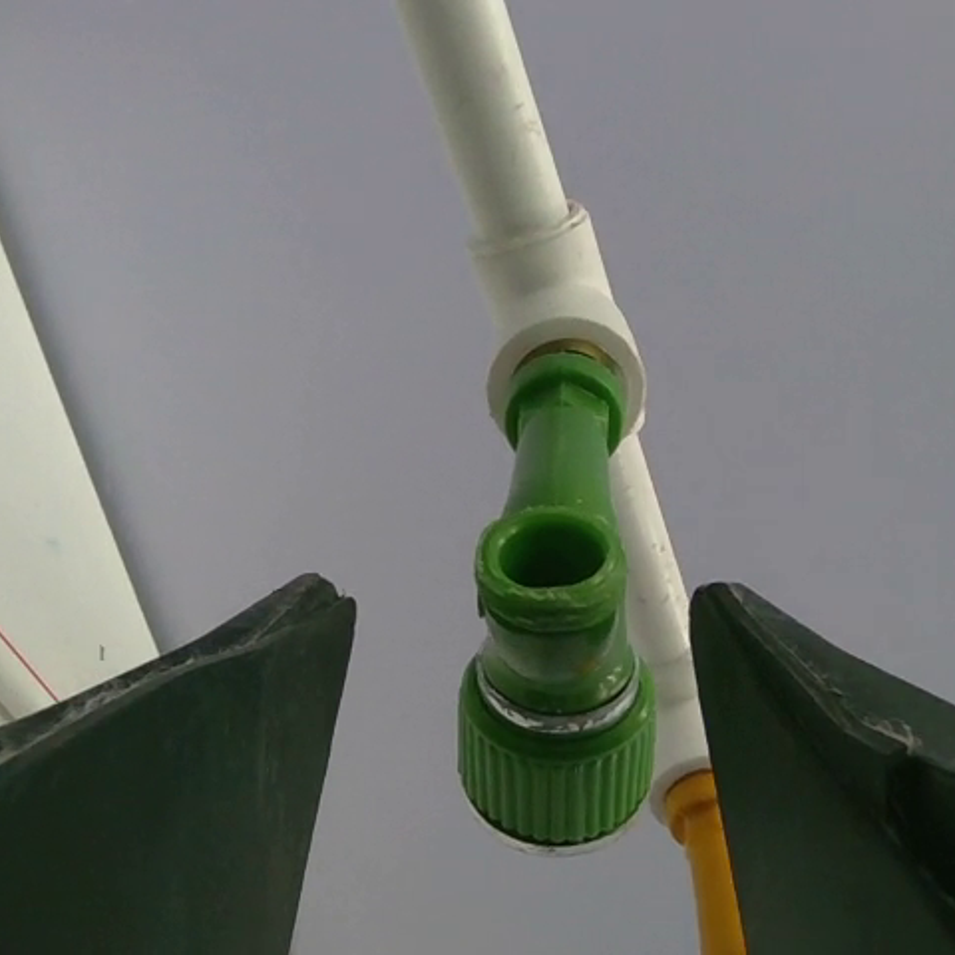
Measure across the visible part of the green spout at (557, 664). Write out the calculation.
True size ≈ 10.1 cm
Opposite edges: (557, 353), (557, 848)
Size in the image = 848 − 353 = 495 px
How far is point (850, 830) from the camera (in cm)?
7.6
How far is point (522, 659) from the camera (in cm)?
12.6
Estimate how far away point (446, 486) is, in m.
0.69
